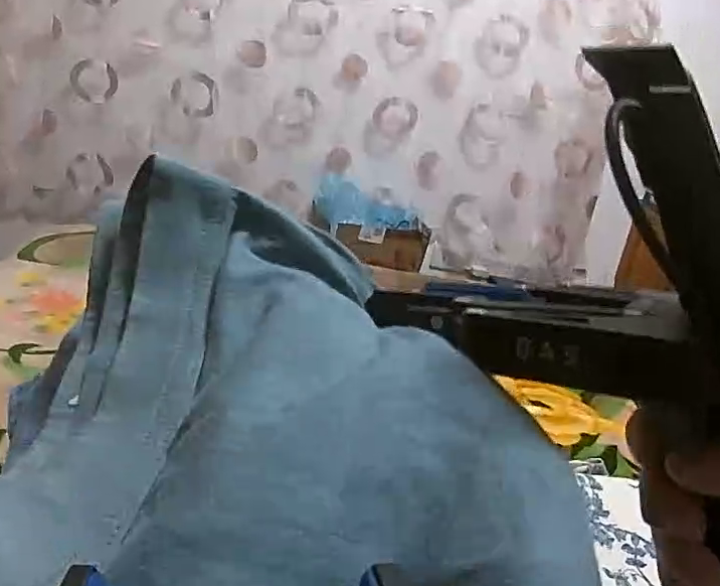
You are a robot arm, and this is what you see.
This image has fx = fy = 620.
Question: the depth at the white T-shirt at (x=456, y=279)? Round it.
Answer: no white T-shirt visible

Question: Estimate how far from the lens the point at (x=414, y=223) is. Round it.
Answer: approx. 192 cm

